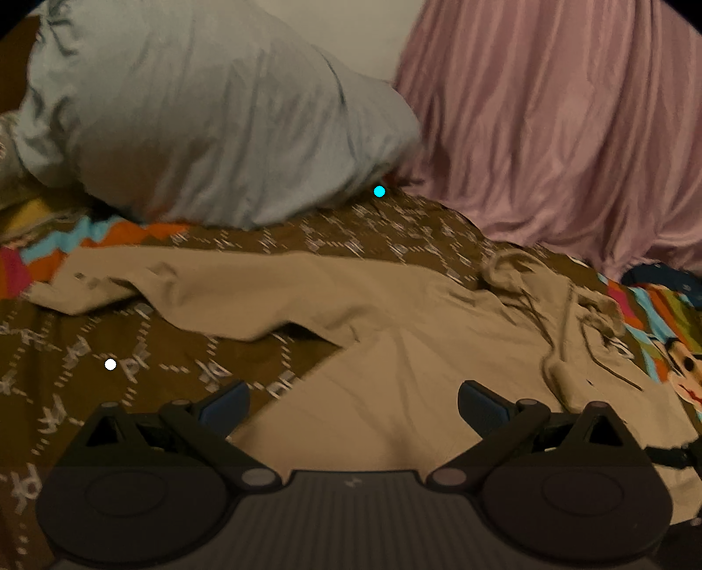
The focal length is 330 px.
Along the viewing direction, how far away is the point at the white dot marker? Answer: 0.213 meters
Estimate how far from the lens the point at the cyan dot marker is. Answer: 0.898 meters
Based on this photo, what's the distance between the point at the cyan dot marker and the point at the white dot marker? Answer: 0.828 meters
